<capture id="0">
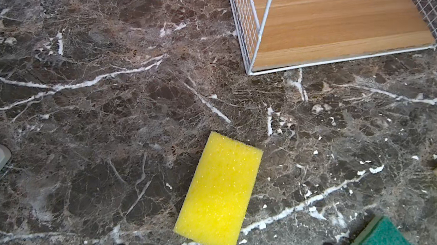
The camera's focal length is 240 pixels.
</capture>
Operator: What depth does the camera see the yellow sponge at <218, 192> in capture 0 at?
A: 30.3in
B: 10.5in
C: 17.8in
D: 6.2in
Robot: B
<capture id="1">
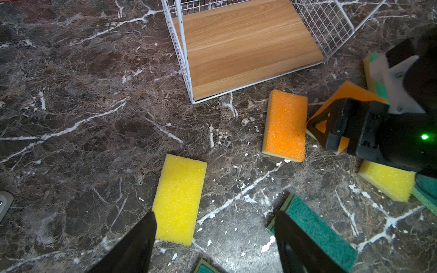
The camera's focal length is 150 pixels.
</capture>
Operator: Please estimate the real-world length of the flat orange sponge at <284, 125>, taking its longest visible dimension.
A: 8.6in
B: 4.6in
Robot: B
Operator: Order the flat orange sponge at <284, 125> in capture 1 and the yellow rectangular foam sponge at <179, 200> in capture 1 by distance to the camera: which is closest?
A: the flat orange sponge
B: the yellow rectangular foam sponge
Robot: B
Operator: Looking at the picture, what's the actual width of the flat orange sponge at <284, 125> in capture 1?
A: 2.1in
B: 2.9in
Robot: B
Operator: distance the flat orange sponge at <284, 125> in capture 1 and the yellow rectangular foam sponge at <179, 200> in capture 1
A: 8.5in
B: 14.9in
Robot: A
